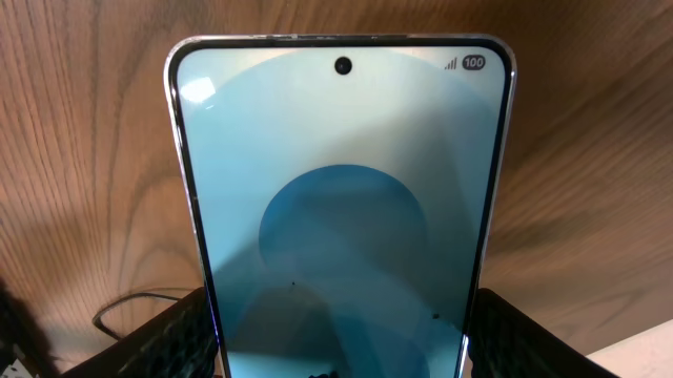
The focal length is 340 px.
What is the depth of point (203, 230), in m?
0.080
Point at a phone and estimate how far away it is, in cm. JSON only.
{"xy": [340, 129], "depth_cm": 7.2}
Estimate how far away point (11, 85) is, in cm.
19.4
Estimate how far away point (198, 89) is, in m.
0.068
